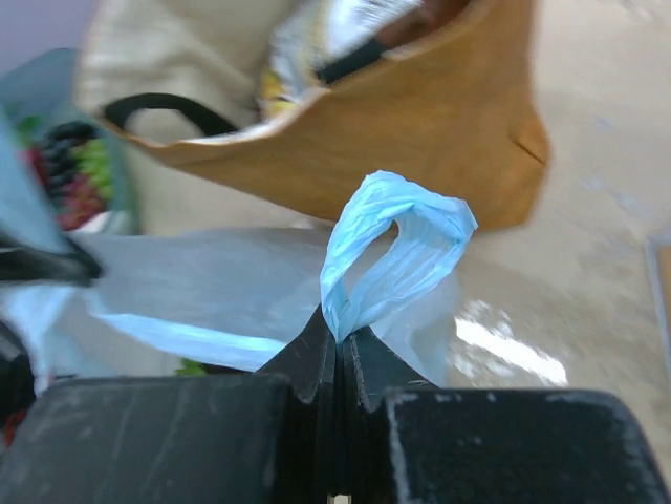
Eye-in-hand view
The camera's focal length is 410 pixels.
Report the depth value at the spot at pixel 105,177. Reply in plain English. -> The distance between the lens and the spot at pixel 105,177 is 537 mm.
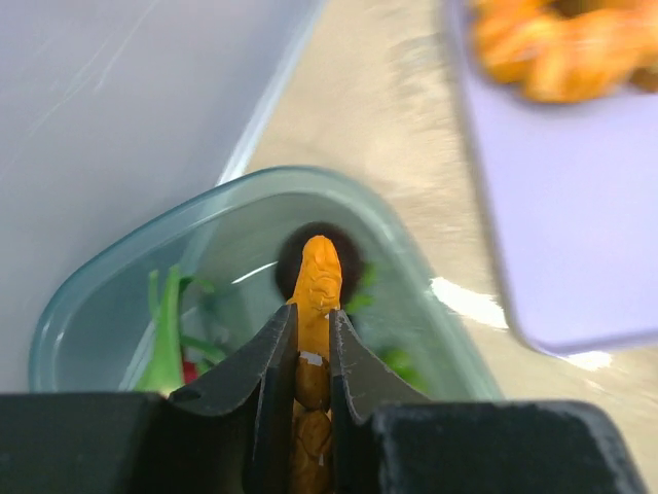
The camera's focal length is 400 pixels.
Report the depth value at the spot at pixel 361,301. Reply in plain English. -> The distance between the lens and the spot at pixel 361,301 is 300 mm.
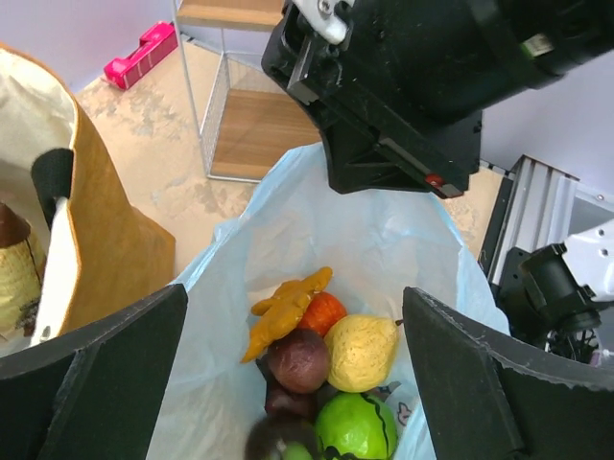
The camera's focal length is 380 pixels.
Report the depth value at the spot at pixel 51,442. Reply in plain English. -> The distance between the lens and the spot at pixel 51,442 is 72 mm.
